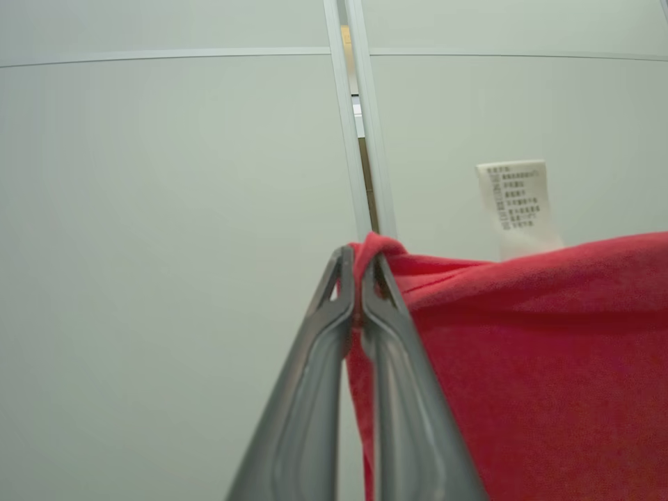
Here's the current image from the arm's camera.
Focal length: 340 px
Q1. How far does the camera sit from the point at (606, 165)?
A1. Around 82.4cm.

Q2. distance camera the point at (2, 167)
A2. It's roughly 60.5cm from the lens.

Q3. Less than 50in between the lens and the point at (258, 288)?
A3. Yep.

